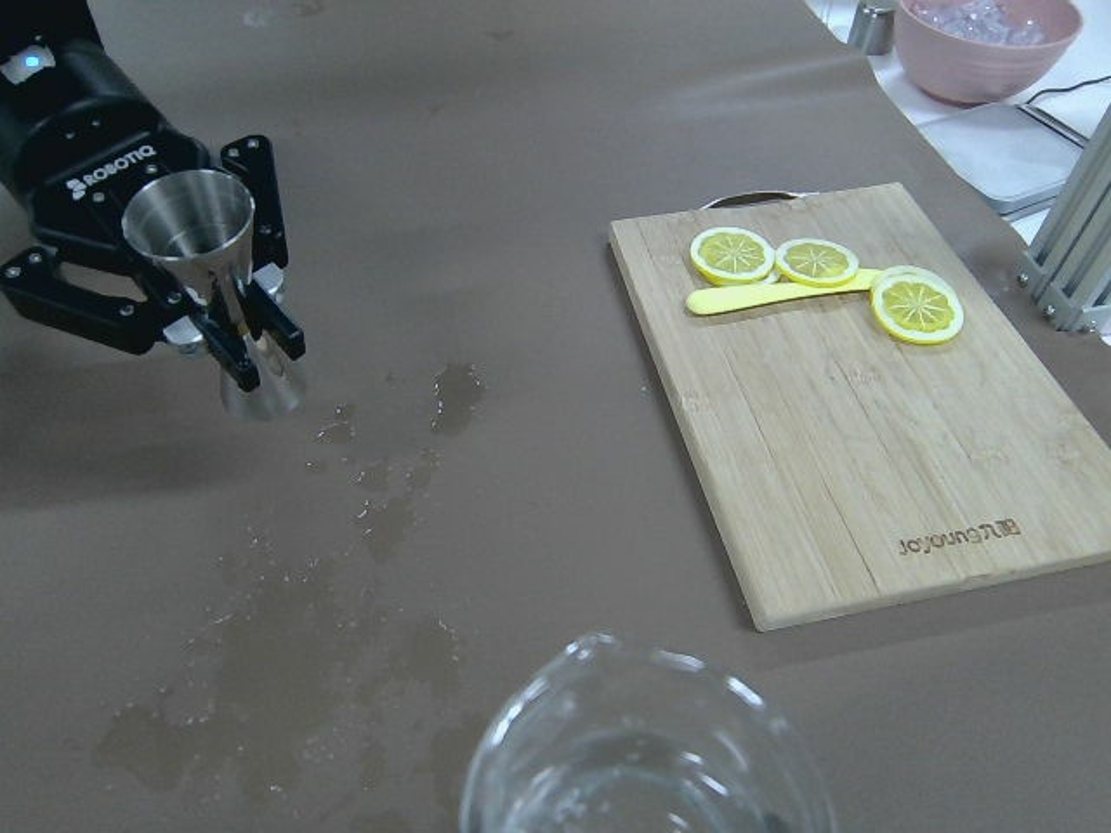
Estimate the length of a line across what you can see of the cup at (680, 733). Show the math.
Real span ≈ 14.7 cm
Opposite edges: (486, 733), (794, 733)
Apparent span = 794 - 486 = 308 px
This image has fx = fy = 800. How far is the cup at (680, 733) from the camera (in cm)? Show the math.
Depth = focal length × real span / apparent span = 800 × 14.7 / 308 = 38.2 cm
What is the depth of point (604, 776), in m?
0.36
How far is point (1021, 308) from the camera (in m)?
0.56
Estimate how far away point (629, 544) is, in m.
0.45
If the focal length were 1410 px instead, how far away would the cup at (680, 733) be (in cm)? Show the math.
Depth = focal length × real span / apparent span = 1410 × 14.7 / 308 = 67.3 cm
